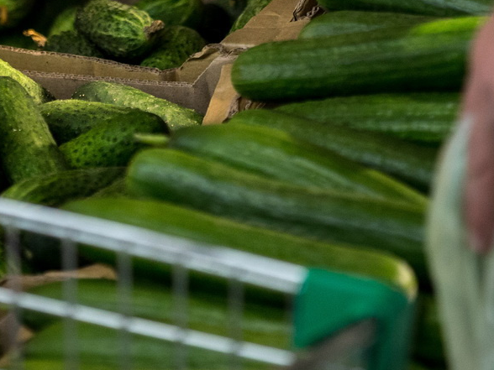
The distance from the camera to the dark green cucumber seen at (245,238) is 111.2 cm.
